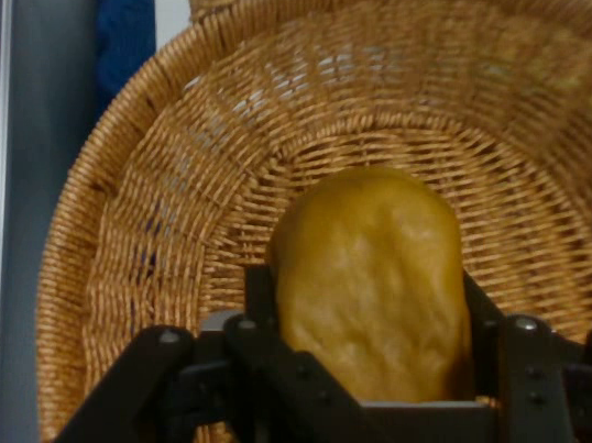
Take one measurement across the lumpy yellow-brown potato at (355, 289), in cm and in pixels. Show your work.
Real span ≈ 4.3 cm
Edge pixels: (275, 299), (463, 278)
Span in the image = √((463 - 275)² + (299 - 278)²) = 189 px
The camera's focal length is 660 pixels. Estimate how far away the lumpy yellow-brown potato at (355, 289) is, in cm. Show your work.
Distance from the camera = focal length × real span / span in the image = 660 × 4.3 / 189 = 15.0 cm
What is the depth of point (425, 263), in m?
0.149
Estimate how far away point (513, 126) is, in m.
0.304
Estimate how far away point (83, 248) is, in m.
0.280
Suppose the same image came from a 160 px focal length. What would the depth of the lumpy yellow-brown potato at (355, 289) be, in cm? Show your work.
Distance from the camera = focal length × real span / span in the image = 160 × 4.3 / 189 = 3.6 cm
